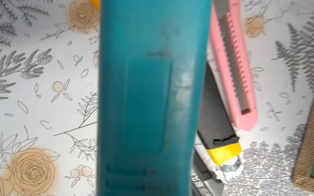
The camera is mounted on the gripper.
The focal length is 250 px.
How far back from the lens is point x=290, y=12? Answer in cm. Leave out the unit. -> 23.5
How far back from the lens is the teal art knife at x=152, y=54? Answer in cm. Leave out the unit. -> 6.0
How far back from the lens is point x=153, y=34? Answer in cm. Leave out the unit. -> 5.9
